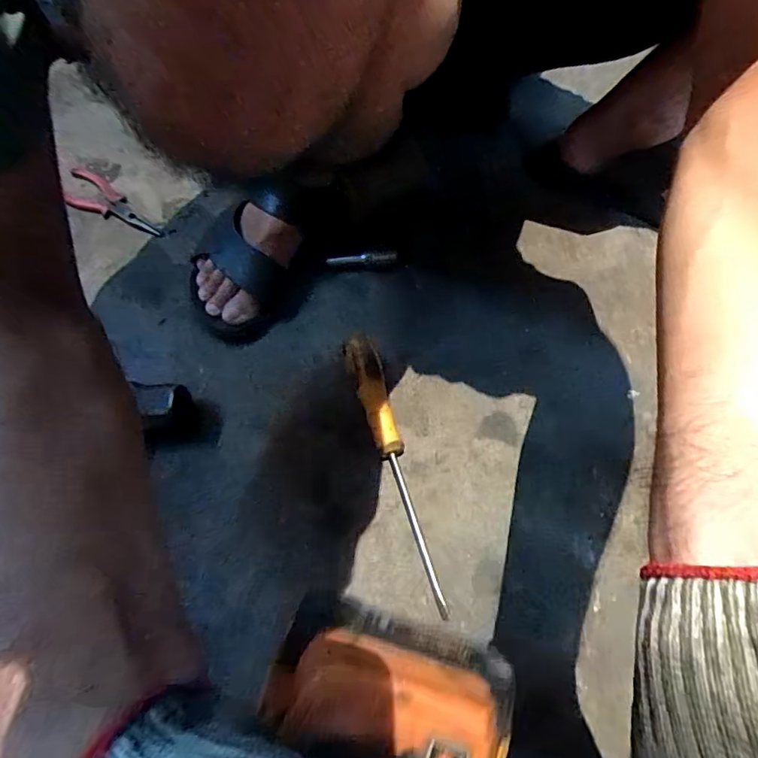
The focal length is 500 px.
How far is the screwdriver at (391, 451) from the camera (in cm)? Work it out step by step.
Opposite edges: (351, 338), (449, 617)
Actual size across the line of sight ≈ 25.0 cm
Size in the image = √((449 - 351)² + (617 - 338)²) = 296 px
Distance = focal length · actual size / size in the image = 500 · 25.0 / 296 = 42.2 cm
